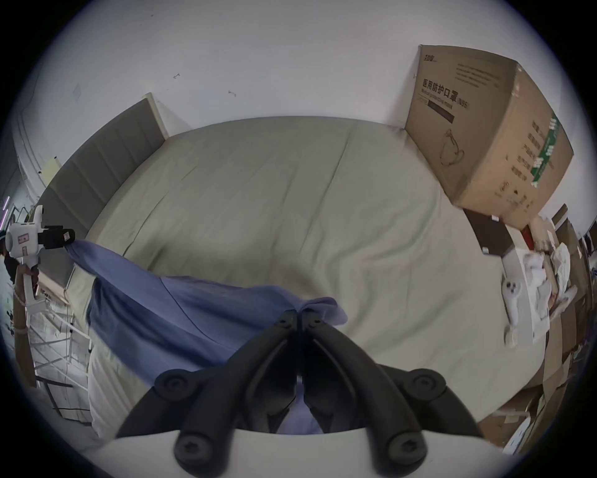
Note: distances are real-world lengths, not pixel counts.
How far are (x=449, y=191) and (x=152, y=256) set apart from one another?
86.4 cm

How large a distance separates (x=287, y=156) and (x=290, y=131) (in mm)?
216

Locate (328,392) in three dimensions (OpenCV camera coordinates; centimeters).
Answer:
(1.4, 7.2, 6.2)

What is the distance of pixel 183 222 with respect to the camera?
15.37 inches

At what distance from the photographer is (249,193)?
429 millimetres

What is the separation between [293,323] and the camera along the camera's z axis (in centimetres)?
8.9

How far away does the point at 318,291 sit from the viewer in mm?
287

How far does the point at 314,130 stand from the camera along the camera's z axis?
0.638 metres

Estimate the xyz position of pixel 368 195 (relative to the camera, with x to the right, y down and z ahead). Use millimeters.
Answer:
(173, -108, 408)

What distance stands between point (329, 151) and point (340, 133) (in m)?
0.169

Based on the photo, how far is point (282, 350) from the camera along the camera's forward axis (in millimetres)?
71

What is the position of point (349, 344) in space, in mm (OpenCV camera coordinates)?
(22, 46, 66)

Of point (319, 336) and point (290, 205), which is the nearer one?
point (319, 336)

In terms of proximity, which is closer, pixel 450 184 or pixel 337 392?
pixel 337 392

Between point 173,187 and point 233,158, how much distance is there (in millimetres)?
230

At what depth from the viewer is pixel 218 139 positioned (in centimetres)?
66.6

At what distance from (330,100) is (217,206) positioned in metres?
0.759

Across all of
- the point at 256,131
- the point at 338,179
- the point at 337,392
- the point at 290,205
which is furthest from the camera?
the point at 256,131

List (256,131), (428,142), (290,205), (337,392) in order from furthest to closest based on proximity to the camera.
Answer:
(256,131) > (428,142) > (290,205) > (337,392)

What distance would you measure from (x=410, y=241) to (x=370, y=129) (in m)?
0.593

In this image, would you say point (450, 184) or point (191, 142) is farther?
point (191, 142)

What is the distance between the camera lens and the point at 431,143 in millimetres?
489

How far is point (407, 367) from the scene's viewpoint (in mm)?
201
